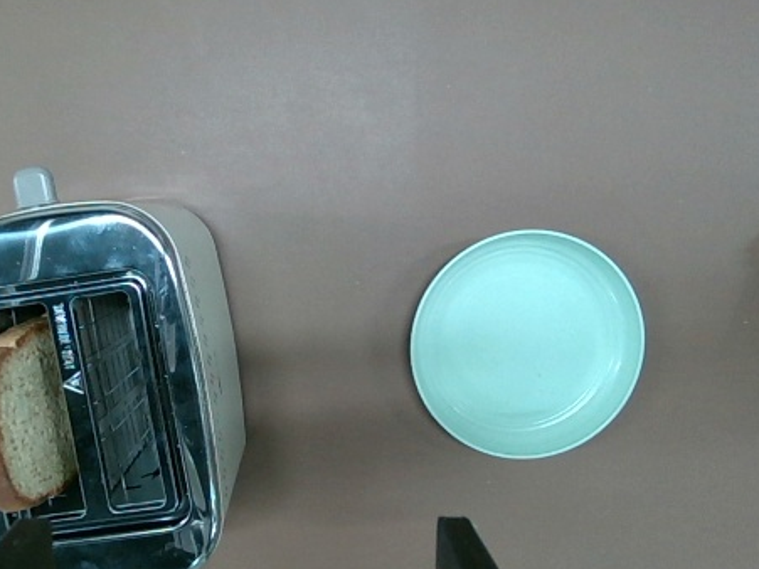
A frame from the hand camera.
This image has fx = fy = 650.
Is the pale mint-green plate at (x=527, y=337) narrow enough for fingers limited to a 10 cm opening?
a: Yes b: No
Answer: b
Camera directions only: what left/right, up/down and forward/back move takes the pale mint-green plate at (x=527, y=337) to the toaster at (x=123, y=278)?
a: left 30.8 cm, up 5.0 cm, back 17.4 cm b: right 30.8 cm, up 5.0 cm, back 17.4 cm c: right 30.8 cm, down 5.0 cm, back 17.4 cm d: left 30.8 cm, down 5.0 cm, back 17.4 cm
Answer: a
